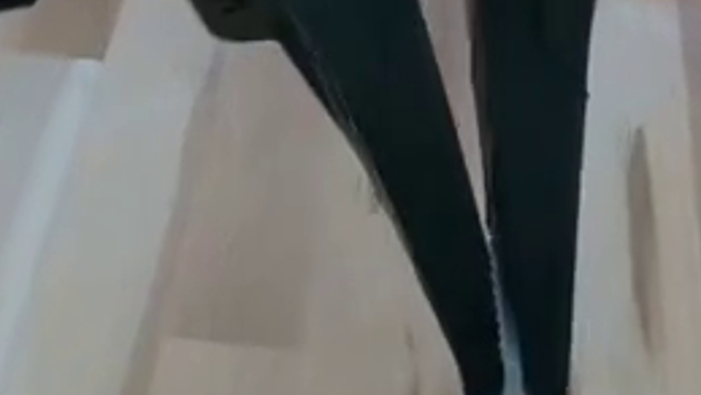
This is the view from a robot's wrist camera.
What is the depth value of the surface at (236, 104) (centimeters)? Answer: 32.9
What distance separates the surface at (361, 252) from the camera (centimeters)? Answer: 29.3
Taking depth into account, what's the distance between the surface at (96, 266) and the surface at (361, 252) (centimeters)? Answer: 8.5
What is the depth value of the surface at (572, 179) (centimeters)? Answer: 10.3
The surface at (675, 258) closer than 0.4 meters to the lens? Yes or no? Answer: yes
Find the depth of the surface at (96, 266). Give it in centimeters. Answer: 28.8
